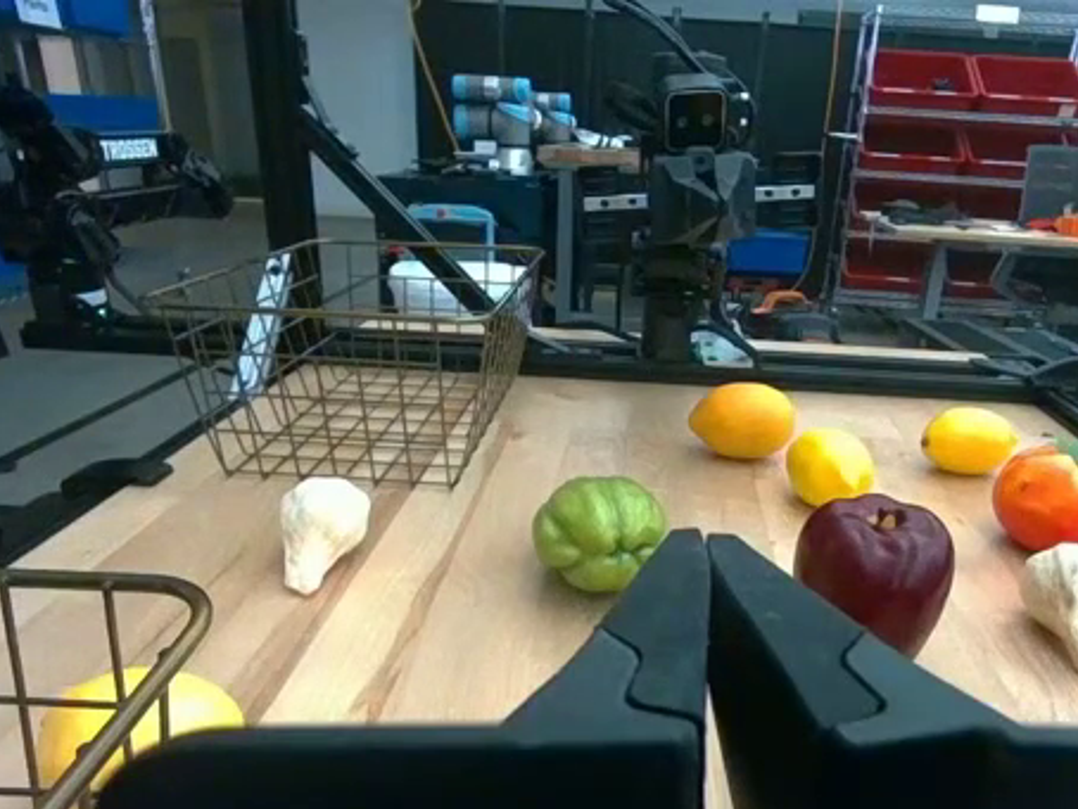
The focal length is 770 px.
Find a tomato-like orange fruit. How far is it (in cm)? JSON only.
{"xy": [1067, 497], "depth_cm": 45.1}
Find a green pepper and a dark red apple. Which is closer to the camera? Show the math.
Green pepper: at (597, 525), depth ≈ 38.7 cm
Dark red apple: at (877, 544), depth ≈ 33.1 cm
Comparison: 33.1 < 38.7
Answer: dark red apple
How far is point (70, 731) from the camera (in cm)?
26.8
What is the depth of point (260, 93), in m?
0.69
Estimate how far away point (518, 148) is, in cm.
250.1
